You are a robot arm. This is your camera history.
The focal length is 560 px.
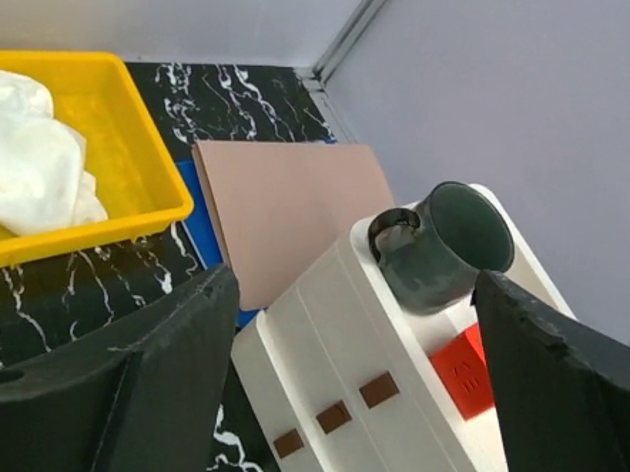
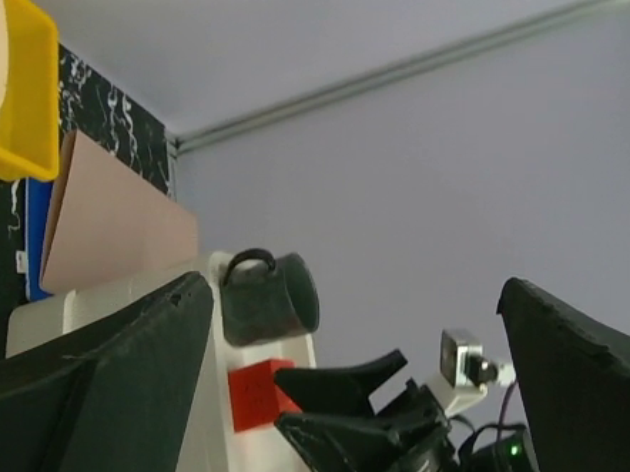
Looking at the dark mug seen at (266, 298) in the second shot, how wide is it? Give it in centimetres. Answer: 11 centimeters
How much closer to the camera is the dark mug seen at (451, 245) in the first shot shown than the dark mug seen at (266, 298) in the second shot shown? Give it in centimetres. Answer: 11 centimeters
